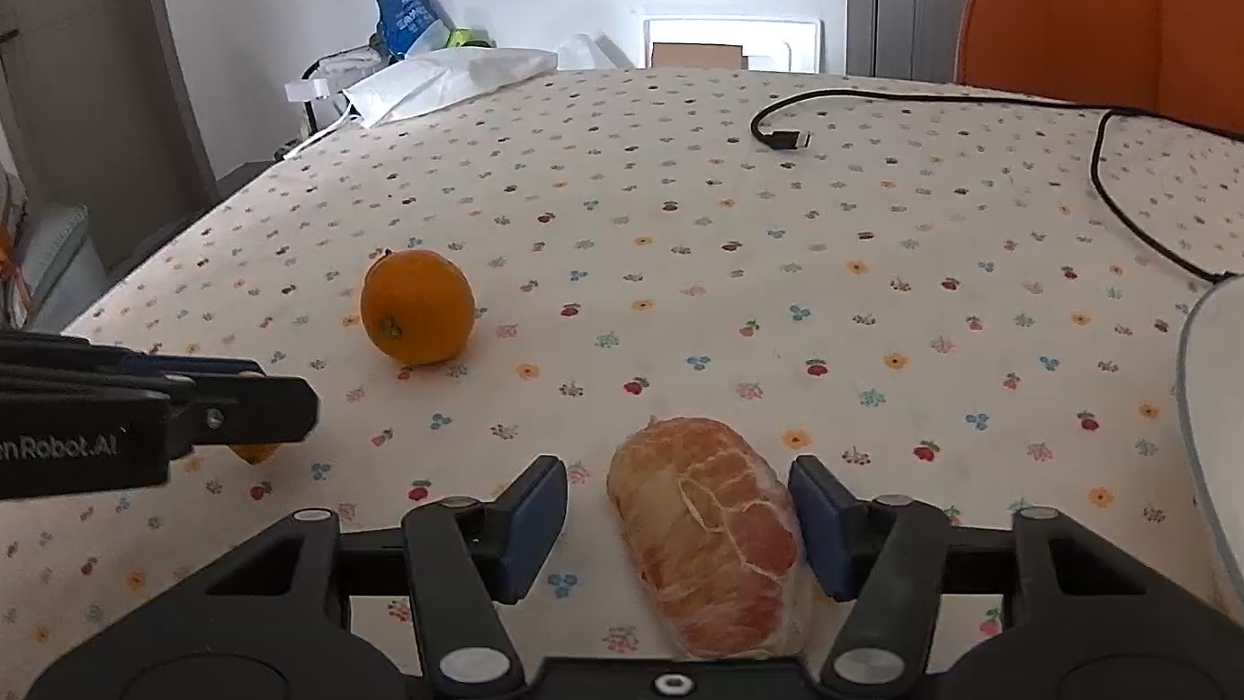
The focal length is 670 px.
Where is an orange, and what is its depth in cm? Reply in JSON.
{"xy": [417, 308], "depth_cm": 20.5}
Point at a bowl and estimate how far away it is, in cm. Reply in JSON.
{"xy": [1240, 438], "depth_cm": 14.2}
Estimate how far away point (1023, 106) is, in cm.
41.4
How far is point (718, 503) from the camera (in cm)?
12.2
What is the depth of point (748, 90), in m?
0.447
